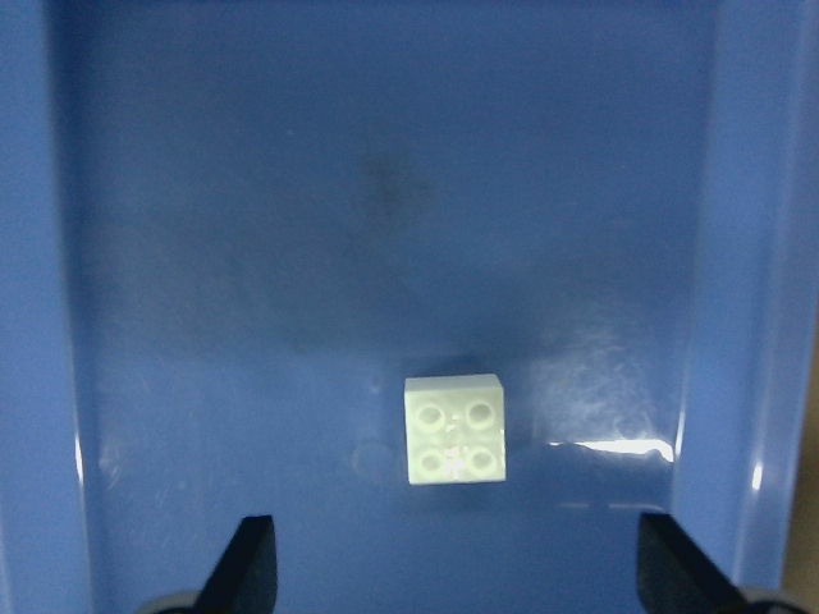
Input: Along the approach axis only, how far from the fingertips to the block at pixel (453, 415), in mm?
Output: 34 mm
